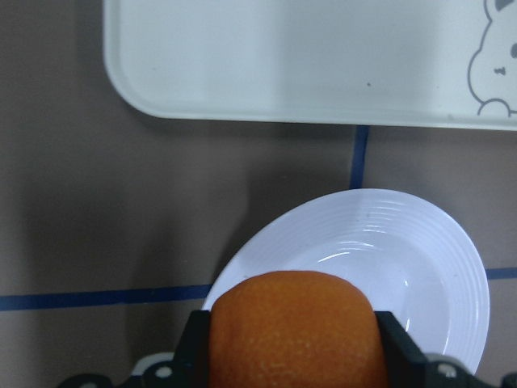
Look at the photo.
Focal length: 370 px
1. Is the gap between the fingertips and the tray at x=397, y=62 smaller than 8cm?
no
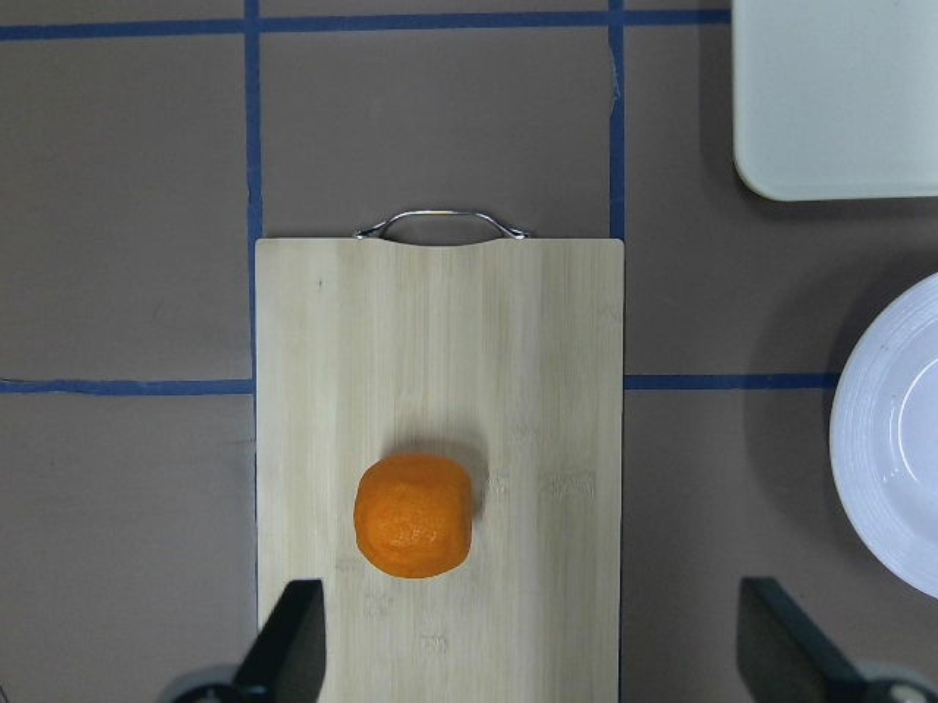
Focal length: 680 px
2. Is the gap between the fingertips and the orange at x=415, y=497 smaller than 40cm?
yes
